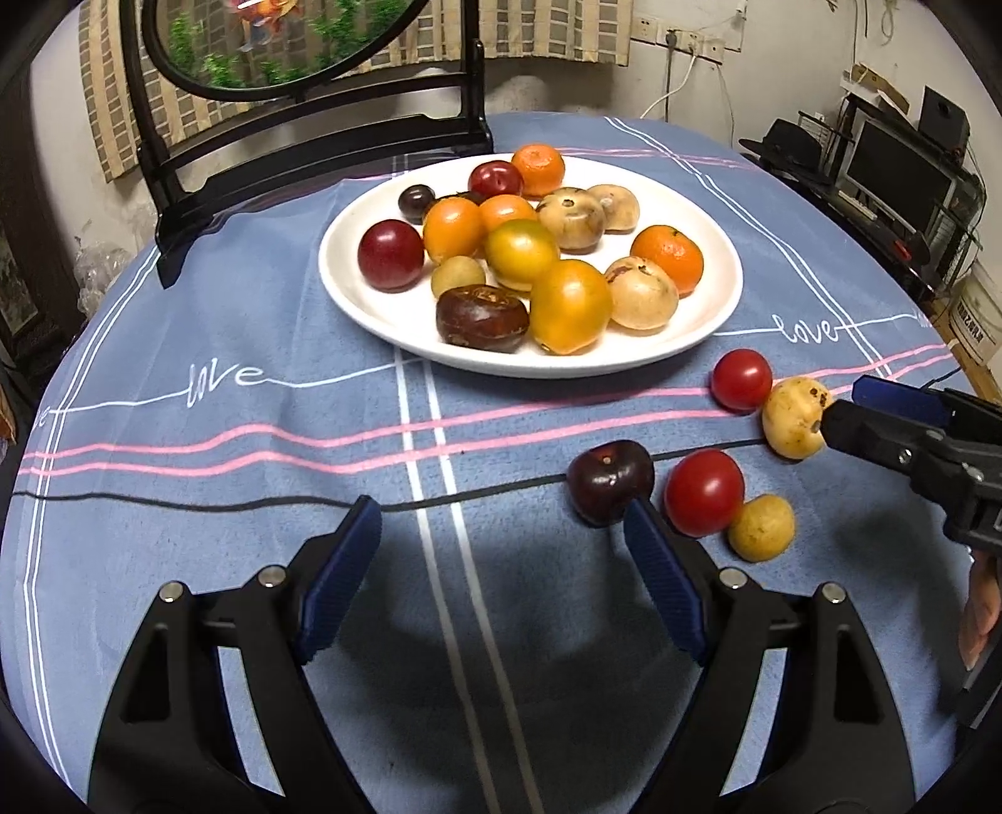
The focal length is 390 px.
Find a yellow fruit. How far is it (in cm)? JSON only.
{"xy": [572, 298], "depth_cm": 15.1}
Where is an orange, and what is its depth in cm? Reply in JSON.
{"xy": [666, 247], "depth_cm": 18.0}
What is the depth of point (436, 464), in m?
0.147
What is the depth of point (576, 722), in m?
0.089
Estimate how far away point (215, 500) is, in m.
0.133
